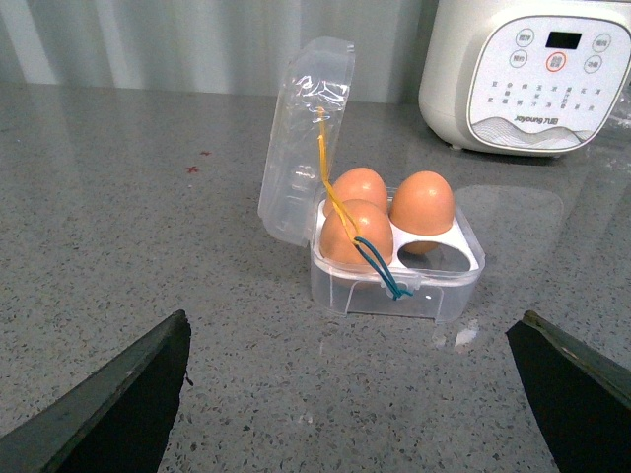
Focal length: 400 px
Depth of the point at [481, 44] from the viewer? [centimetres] Approx. 39.6 centimetres
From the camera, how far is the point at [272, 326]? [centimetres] Approx. 22.2 centimetres
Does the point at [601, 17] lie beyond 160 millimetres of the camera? Yes
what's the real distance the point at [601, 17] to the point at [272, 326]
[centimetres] Approx. 41.8 centimetres
